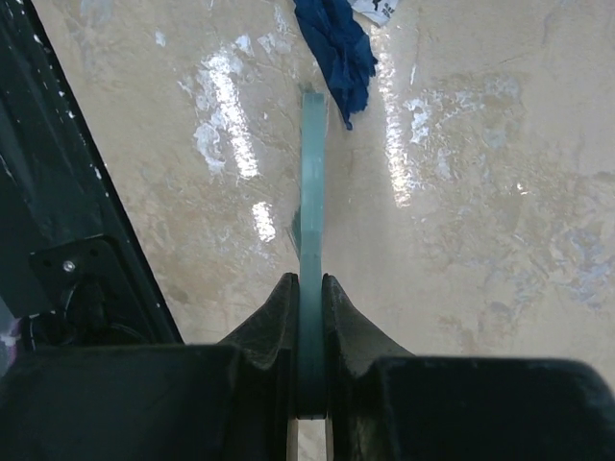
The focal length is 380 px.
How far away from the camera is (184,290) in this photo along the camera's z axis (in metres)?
0.31

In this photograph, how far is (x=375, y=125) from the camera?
26.0cm

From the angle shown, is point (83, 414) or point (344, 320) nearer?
point (83, 414)

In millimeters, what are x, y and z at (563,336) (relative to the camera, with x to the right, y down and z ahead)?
(215, 87, 323)

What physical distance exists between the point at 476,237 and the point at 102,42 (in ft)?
0.97

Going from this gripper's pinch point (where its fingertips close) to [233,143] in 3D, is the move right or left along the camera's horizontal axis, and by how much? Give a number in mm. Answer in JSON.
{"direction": "left", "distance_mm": 56}

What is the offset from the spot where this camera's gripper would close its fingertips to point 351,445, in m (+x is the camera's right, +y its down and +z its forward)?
(0.007, 0.013, -0.095)

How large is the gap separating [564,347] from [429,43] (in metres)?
0.28

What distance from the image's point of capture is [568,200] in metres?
0.28

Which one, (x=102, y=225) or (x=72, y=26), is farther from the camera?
(x=102, y=225)

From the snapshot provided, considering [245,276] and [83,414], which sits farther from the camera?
[245,276]

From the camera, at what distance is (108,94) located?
25.6cm

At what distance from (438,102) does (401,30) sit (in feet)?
0.17

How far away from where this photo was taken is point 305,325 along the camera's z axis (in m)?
0.11

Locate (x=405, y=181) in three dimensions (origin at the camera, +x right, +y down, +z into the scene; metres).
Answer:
(0.066, -0.040, 0.275)

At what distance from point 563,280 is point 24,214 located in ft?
1.39

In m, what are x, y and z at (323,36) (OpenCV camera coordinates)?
(0.005, -0.126, 0.237)

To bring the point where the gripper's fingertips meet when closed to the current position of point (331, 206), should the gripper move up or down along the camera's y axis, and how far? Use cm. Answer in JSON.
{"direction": "up", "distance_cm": 4.1}

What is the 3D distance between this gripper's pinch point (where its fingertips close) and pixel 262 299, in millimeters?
175

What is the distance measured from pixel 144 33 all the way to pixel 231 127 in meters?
0.08

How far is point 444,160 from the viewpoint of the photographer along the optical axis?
0.27m

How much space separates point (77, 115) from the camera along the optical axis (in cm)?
26.0

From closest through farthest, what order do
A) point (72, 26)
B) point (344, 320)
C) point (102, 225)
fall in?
point (344, 320), point (72, 26), point (102, 225)

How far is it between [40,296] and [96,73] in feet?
0.60

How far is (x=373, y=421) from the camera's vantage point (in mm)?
38

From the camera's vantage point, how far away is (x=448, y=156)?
10.51 inches

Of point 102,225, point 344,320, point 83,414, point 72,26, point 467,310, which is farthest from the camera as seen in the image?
point 467,310
